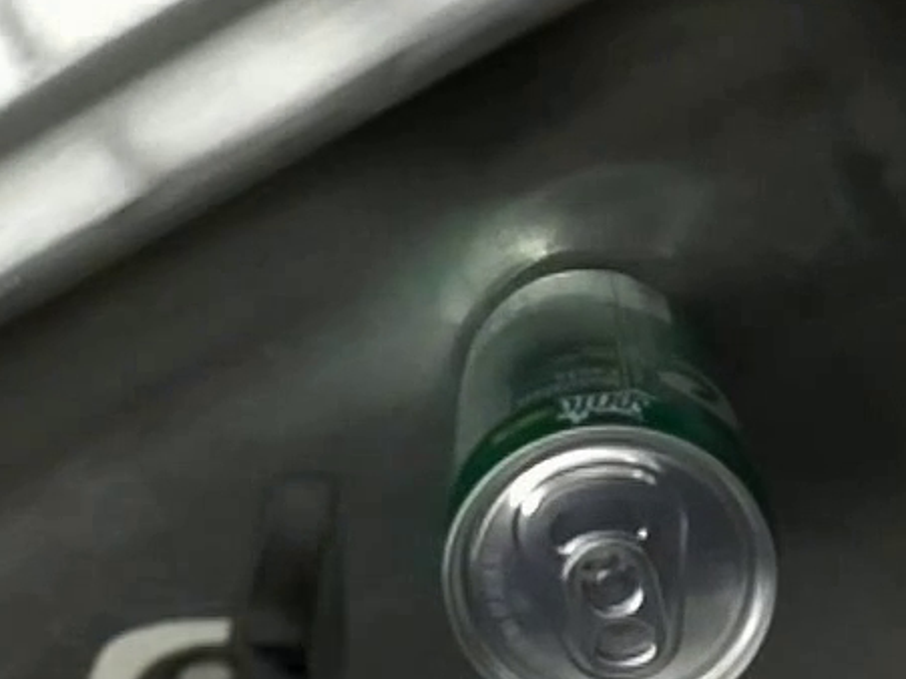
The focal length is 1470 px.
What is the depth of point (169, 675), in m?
0.116
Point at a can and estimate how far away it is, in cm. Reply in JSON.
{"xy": [611, 541], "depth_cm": 23.8}
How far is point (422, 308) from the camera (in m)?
0.315
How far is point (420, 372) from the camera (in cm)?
31.9
